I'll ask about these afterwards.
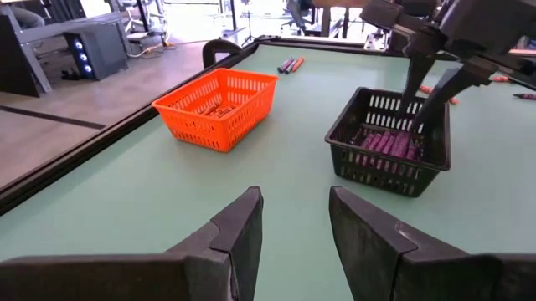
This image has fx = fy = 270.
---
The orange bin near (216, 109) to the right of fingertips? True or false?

False

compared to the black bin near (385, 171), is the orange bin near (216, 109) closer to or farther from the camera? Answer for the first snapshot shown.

Farther

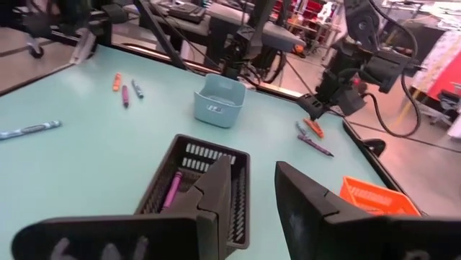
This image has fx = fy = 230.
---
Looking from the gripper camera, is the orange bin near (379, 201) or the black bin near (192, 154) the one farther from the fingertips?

The orange bin

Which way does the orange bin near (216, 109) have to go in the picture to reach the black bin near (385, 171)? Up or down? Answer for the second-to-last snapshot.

Down

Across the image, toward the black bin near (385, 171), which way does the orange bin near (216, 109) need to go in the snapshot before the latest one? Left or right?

Right

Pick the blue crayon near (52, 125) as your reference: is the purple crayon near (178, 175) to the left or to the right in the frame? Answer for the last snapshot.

Right

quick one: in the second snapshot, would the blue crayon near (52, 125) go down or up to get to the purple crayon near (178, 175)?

Down

